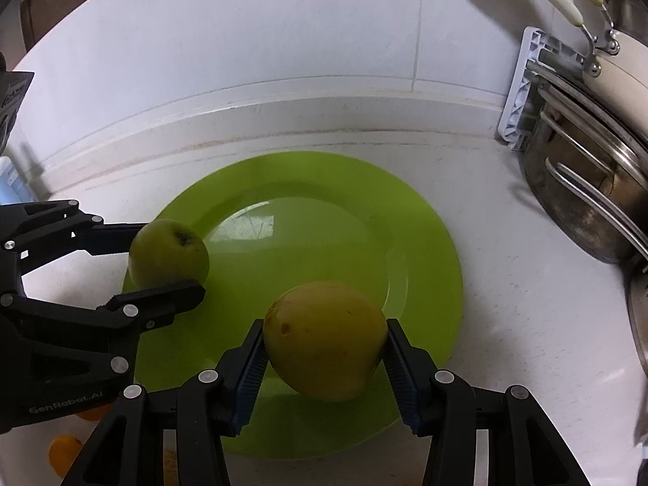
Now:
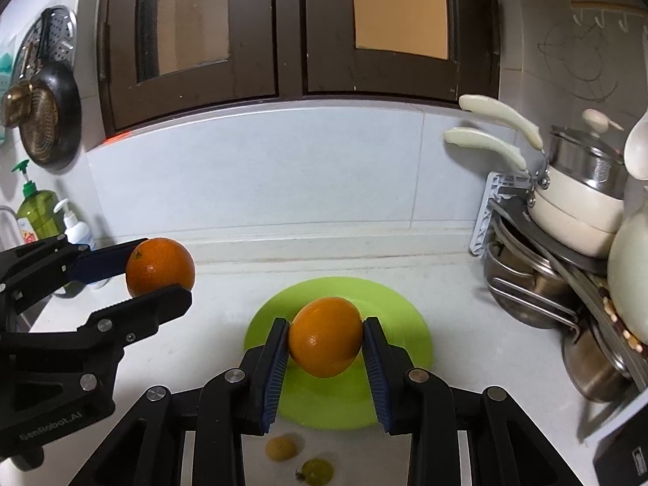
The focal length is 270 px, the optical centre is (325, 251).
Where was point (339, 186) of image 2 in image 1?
[295, 24]
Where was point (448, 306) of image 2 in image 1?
[478, 206]
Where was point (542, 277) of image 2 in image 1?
[618, 175]
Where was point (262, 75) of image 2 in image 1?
out of view
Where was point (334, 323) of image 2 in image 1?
moved
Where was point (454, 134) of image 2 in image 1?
out of view
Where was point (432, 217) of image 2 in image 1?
[444, 79]
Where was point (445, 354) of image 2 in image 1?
[483, 292]
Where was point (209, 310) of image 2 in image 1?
hidden
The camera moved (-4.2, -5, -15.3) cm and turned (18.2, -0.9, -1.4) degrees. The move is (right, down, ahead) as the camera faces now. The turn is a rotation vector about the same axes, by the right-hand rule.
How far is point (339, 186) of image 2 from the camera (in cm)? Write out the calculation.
Match in image 1: (295, 24)
Lens distortion: too large to triangulate
Depth by eye ≈ 40.1 cm
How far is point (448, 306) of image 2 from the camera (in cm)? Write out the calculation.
Match in image 1: (478, 206)
Lens distortion: too large to triangulate
Depth by eye ≈ 36.0 cm
